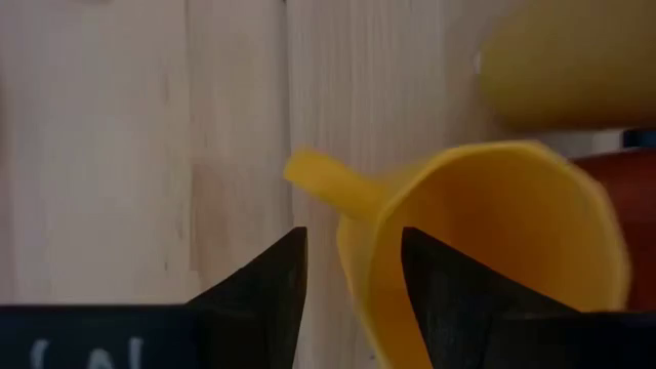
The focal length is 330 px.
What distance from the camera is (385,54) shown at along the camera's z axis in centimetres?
19.3

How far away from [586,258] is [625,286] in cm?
1.3

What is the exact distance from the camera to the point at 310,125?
189 mm

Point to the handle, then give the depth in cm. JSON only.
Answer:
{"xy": [323, 185], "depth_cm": 10.7}

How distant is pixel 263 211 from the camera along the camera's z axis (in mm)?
230

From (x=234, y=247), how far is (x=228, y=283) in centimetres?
16.8

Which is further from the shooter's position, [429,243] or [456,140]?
[456,140]

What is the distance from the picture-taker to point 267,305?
0.196ft

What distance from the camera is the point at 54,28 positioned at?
206 millimetres

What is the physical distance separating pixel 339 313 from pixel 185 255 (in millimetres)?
111

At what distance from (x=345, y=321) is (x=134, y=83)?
20.1cm

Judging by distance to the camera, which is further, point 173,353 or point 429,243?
point 429,243

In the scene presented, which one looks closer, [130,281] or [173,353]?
[173,353]

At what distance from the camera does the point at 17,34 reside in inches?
8.00

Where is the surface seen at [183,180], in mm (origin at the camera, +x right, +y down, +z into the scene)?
(-98, -5, 221)

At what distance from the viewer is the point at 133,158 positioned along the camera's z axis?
216 millimetres

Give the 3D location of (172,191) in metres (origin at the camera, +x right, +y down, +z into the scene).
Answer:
(-0.105, 0.002, 0.220)

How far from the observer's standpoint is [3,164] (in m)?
0.205
